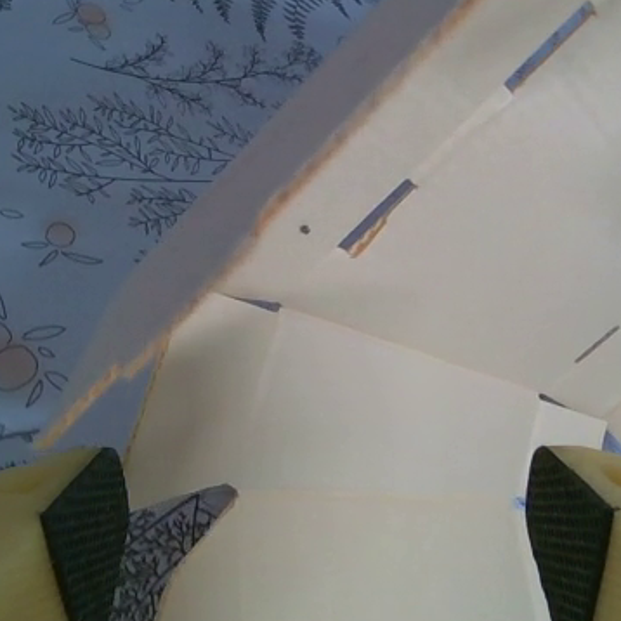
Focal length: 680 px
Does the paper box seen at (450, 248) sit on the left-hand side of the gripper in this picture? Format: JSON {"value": false}
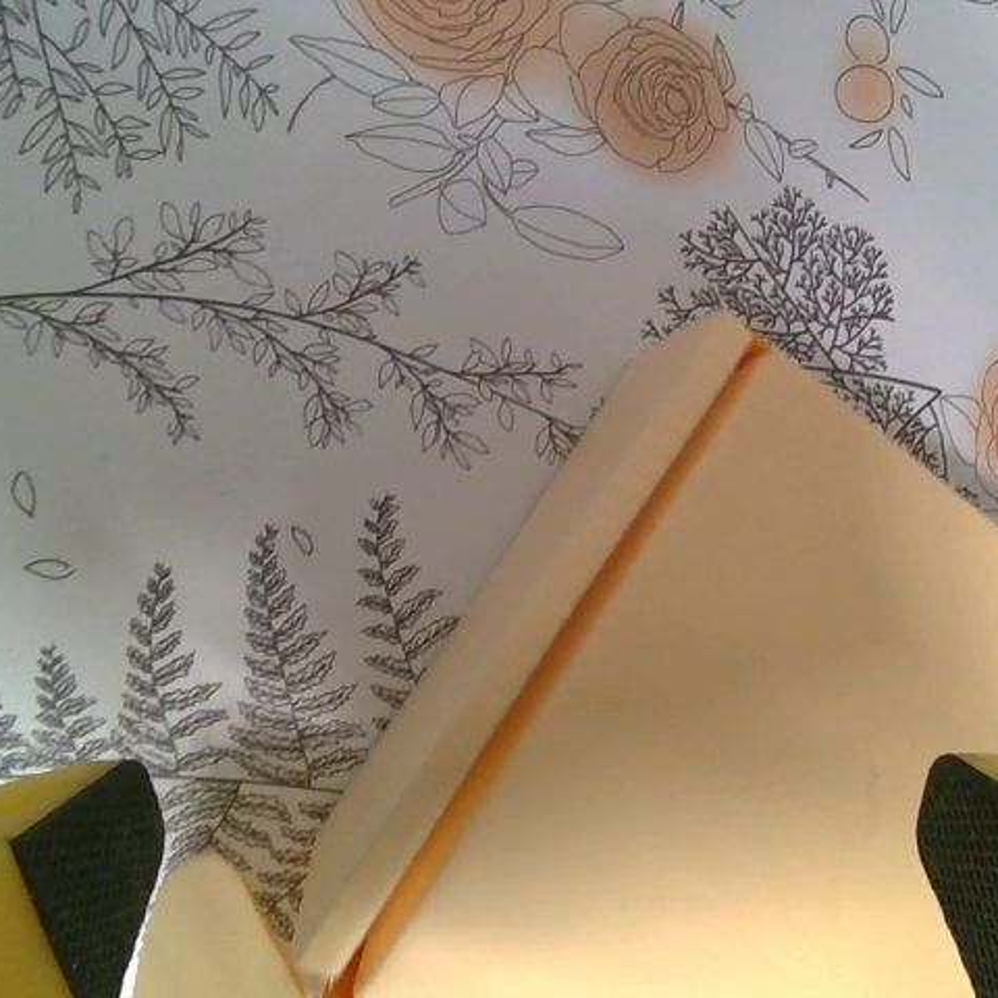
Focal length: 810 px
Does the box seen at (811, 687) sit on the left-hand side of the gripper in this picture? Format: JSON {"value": false}
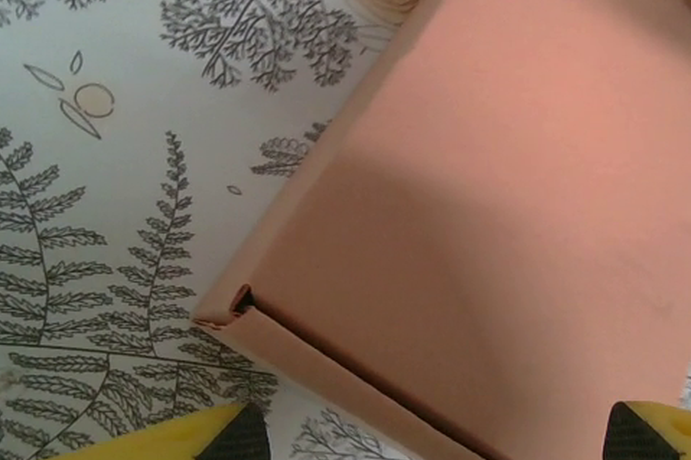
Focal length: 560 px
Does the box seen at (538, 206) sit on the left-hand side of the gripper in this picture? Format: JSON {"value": false}
